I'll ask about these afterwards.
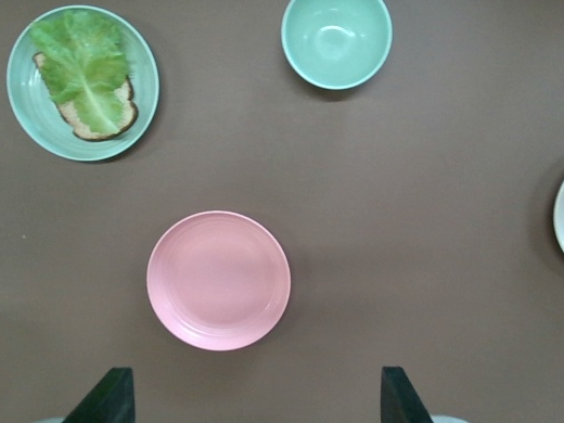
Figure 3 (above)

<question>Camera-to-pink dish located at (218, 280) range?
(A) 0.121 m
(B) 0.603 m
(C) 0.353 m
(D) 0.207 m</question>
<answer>B</answer>
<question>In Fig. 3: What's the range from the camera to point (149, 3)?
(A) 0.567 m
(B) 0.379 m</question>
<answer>A</answer>
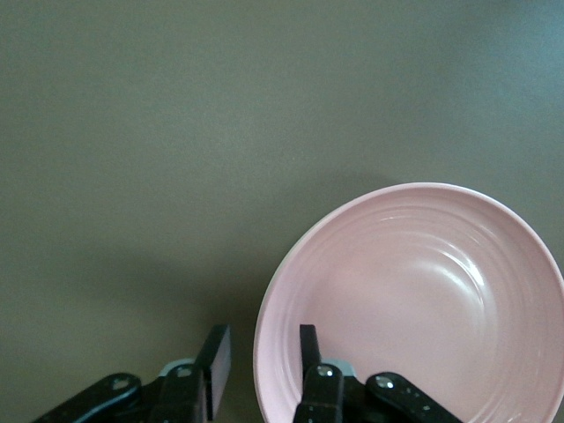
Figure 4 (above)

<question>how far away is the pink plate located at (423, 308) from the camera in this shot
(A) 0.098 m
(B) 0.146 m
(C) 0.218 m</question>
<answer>C</answer>
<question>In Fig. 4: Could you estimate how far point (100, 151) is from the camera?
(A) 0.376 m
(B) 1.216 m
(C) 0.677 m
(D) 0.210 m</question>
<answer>D</answer>
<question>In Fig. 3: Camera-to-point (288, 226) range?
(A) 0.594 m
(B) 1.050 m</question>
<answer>A</answer>
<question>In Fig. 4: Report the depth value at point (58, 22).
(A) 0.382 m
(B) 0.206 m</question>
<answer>B</answer>
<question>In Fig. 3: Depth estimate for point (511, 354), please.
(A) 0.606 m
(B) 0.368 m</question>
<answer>A</answer>
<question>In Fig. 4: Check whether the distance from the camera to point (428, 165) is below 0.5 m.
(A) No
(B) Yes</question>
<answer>B</answer>
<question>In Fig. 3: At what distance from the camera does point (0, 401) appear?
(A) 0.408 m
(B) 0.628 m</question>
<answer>B</answer>
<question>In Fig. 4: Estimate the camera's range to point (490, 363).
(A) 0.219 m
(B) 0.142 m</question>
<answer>A</answer>
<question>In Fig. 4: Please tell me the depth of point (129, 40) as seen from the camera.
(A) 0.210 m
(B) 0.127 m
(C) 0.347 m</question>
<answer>A</answer>
